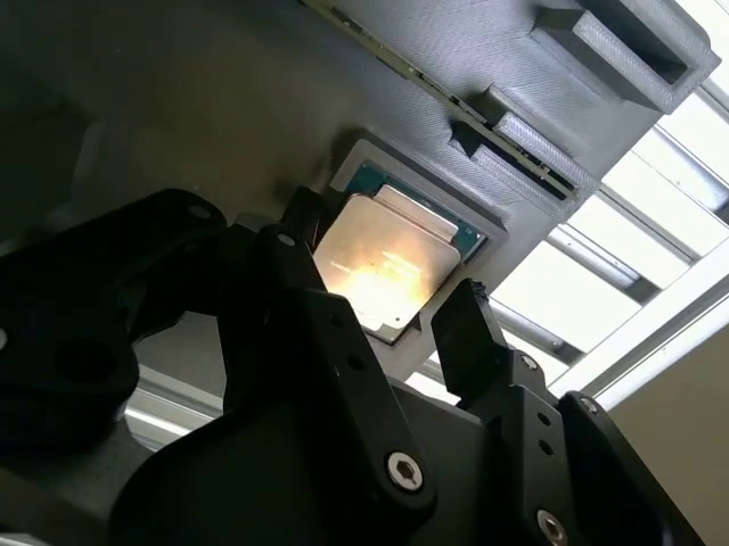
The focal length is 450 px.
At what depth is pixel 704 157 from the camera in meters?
0.149

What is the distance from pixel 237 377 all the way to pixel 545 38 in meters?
0.118

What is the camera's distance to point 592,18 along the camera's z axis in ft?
0.335

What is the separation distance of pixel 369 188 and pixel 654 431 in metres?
0.254

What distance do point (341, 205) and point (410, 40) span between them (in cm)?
5.0

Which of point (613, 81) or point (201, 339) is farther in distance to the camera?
point (201, 339)

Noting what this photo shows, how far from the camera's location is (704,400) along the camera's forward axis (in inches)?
10.02

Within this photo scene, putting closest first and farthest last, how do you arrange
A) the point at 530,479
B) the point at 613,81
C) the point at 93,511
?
the point at 93,511
the point at 530,479
the point at 613,81

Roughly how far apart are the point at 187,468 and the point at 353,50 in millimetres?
112

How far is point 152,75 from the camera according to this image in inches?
5.06

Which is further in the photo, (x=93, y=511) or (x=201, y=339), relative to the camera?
(x=201, y=339)

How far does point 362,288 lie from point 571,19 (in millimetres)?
93

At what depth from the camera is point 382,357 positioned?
0.182 metres

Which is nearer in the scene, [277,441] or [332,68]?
[277,441]

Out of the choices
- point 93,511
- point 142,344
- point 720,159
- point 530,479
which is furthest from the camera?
point 142,344

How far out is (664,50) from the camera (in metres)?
0.107

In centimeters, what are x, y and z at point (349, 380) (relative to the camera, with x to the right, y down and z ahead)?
(-0.2, 1.8, 7.4)

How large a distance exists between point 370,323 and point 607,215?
93 mm

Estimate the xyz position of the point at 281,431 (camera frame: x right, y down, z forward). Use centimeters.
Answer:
(-1.3, 2.5, 7.0)

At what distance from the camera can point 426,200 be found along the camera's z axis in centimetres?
13.9

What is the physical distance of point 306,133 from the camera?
137 millimetres

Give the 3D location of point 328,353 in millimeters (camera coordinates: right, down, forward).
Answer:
(-6, 14, 77)

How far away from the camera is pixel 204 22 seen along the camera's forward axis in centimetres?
12.2
